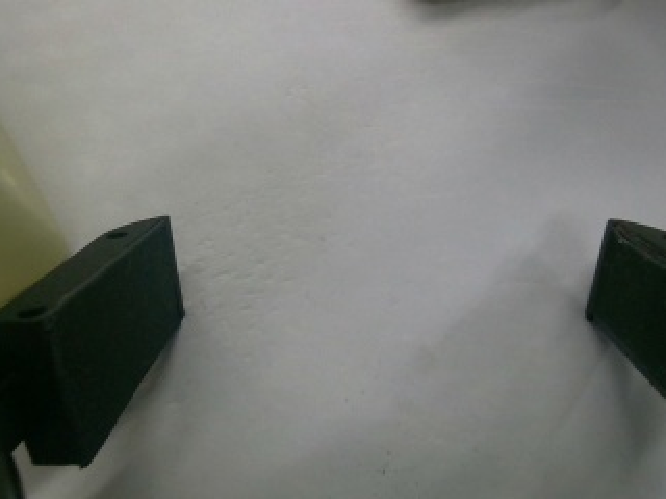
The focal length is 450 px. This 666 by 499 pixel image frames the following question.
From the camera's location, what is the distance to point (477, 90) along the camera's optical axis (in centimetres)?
12.5

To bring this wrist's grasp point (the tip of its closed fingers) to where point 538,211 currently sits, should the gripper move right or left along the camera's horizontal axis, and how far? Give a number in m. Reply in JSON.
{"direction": "right", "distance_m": 0.035}

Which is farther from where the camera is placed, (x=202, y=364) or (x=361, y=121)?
(x=361, y=121)

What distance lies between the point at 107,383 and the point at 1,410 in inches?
0.53

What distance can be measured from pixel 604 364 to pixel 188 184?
0.10 metres

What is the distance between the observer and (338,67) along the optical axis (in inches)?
5.06

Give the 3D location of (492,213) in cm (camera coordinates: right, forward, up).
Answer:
(3.9, 10.9, 0.9)

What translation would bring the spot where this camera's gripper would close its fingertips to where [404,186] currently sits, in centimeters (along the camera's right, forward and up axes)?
(0.2, 0.1, 1.8)

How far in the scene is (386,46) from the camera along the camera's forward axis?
132 millimetres

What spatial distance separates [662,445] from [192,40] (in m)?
0.15

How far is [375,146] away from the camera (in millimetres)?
117

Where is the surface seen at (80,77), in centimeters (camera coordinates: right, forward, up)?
(-7.0, 12.8, 4.8)

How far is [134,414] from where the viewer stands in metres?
0.09

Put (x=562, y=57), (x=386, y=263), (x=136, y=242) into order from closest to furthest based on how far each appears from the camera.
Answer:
(x=136, y=242), (x=386, y=263), (x=562, y=57)

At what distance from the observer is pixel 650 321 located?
2.64 inches

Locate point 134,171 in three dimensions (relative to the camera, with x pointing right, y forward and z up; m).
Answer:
(-0.050, 0.115, 0.020)

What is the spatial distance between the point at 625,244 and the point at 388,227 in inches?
1.97

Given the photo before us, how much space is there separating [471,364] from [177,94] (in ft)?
0.34

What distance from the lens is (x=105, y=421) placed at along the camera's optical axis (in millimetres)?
69

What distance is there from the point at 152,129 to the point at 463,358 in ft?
0.32

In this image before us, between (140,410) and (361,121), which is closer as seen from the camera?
(140,410)

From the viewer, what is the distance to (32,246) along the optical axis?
0.306ft

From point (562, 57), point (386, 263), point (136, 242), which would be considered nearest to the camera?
point (136, 242)

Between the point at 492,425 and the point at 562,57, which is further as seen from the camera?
the point at 562,57

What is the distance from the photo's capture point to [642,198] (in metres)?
0.11

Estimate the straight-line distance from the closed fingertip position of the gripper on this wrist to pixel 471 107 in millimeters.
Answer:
48

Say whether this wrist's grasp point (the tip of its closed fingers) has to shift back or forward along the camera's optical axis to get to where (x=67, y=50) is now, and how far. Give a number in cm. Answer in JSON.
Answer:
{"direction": "forward", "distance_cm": 2.1}
